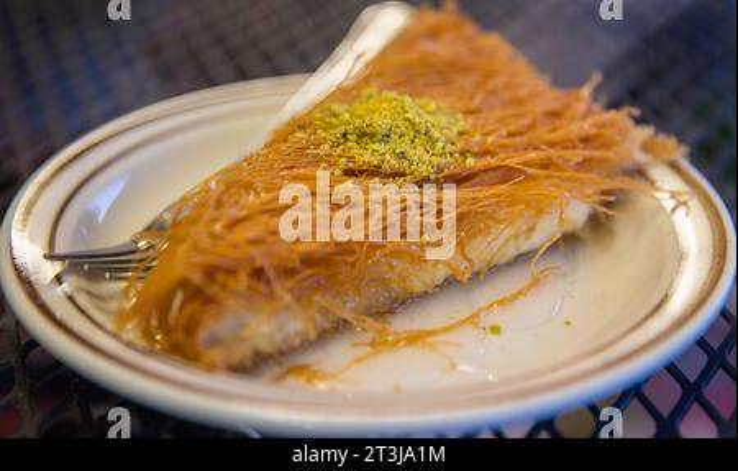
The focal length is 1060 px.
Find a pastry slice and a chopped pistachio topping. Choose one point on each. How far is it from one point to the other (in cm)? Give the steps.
Pastry slice: at (382, 143), depth: about 25.0 cm
Chopped pistachio topping: at (392, 135), depth: about 25.2 cm
Difference across the image: about 0.3 cm
Depth difference = 25.2 - 25.0 = 0.2 cm
Straight-line distance = sqrt(difference across the image^2 + depth difference^2) = sqrt(0.3^2 + 0.2^2) = 0.4 cm
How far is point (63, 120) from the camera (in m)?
0.322
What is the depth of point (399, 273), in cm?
24.0
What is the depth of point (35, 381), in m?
0.224
